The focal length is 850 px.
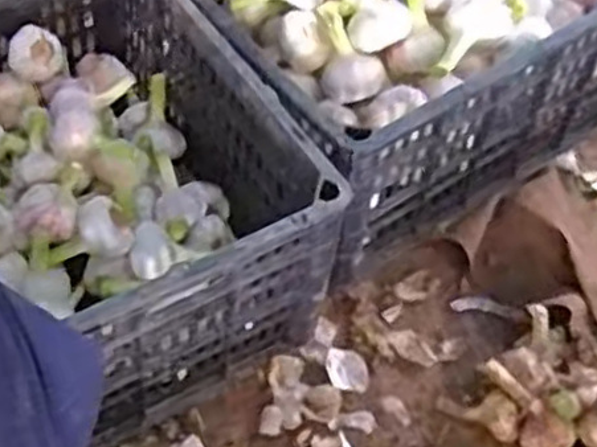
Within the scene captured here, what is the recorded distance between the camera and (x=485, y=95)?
79.8 cm

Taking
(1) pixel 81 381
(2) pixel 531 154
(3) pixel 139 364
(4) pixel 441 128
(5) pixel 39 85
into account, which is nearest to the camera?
(1) pixel 81 381

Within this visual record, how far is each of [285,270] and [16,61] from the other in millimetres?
372

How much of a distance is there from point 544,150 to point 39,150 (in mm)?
548

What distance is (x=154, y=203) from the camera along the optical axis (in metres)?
0.79

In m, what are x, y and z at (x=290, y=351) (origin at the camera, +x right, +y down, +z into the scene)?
(-0.009, 0.121, 0.822)

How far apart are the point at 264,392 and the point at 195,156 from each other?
0.25 metres

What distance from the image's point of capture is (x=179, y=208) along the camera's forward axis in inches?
31.29

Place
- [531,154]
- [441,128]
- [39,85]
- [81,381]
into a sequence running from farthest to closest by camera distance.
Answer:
1. [531,154]
2. [39,85]
3. [441,128]
4. [81,381]

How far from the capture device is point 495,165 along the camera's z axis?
0.92 meters

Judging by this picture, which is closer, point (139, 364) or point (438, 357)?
point (139, 364)

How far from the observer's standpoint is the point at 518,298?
884 millimetres

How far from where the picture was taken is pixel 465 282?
2.954 feet

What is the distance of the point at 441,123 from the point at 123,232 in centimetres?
30.3

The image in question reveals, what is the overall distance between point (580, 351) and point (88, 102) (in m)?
0.53

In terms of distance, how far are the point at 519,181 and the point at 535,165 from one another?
0.095 feet

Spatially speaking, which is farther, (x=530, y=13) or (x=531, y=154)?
(x=531, y=154)

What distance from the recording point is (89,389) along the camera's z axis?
1.794 feet

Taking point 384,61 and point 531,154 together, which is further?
point 531,154

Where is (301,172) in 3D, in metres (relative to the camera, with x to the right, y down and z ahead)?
(0.001, -0.044, 0.733)

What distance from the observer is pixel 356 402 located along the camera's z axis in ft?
2.70

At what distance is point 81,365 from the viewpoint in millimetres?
543

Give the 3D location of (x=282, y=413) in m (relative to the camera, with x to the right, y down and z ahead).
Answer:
(-0.016, 0.177, 0.808)
